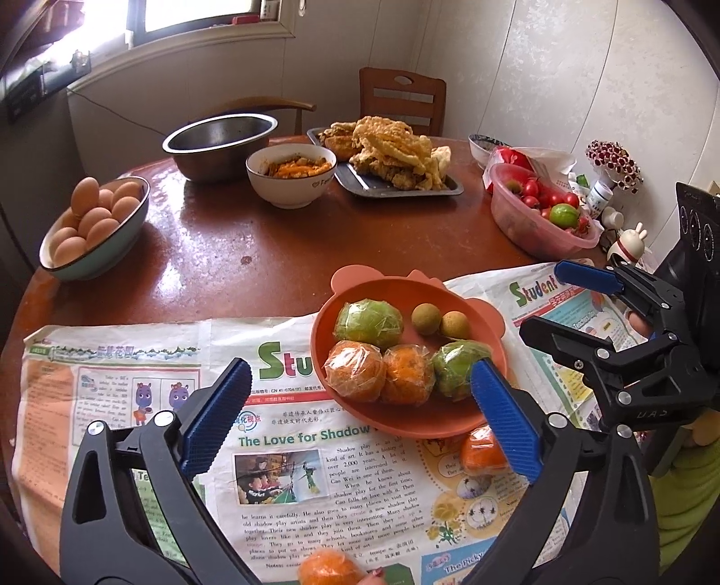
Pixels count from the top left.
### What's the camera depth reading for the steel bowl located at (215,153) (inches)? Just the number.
11.9

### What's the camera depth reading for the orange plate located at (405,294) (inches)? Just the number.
9.7

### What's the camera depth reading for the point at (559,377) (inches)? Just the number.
8.8

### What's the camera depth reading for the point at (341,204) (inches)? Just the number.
14.1

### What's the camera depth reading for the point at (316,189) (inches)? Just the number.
12.1

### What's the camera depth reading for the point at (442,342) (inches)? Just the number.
9.1

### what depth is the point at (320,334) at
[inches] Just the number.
7.8

